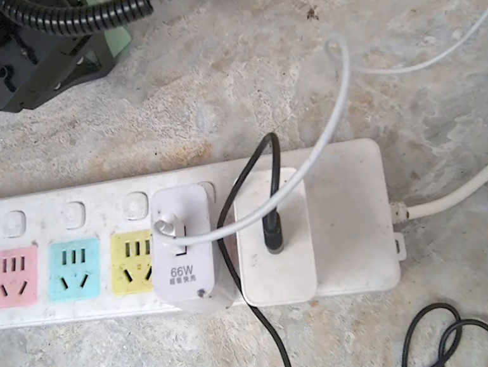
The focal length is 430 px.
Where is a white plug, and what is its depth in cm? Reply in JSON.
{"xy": [184, 266], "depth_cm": 19.2}
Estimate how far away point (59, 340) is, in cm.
29.0
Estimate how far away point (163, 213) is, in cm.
20.2
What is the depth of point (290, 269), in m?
0.179
